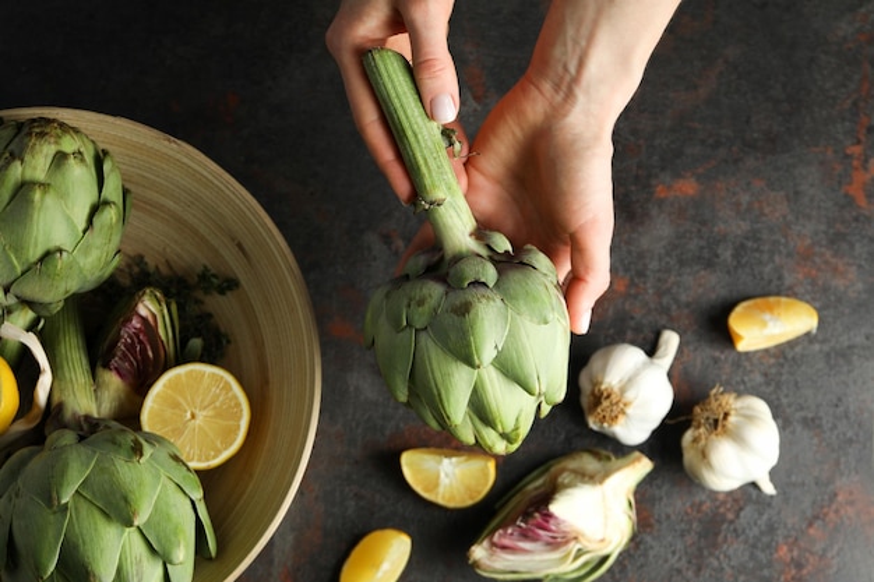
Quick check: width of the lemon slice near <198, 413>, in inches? approx. 2.4 inches
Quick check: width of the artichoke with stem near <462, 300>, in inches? approx. 3.7 inches
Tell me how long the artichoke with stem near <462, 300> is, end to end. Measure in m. approx. 0.202 metres
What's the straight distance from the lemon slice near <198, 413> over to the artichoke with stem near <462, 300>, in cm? approx. 21.3 centimetres
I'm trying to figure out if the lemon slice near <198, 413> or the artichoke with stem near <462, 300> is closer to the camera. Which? the artichoke with stem
